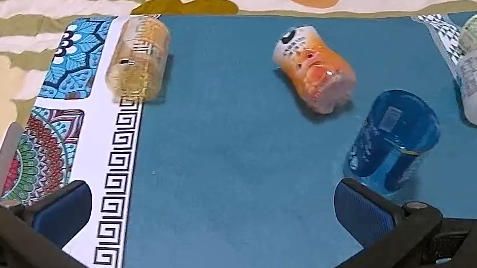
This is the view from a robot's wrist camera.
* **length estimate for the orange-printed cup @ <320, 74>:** 9.4 centimeters.
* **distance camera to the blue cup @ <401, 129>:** 31.5 centimeters.
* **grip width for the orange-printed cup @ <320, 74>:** 5.3 centimeters.
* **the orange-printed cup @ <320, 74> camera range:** 35.3 centimeters.
